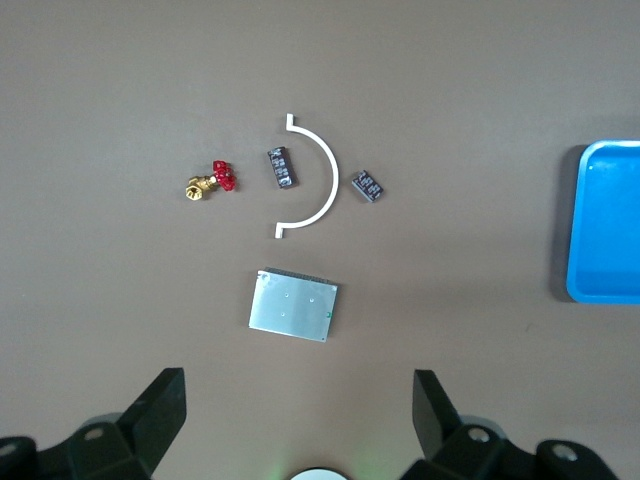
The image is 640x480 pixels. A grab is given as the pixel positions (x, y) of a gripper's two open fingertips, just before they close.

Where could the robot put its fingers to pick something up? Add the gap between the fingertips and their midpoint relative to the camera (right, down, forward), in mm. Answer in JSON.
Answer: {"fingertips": [[204, 168], [249, 184]], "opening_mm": 78, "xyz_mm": [-156, -110, 626]}

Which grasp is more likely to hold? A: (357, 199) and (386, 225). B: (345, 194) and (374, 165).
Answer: B

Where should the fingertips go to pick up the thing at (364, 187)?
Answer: [[356, 197], [377, 175]]

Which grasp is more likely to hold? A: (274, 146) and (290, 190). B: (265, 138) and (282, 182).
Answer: A

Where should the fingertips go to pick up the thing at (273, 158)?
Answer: [[270, 172], [296, 163]]

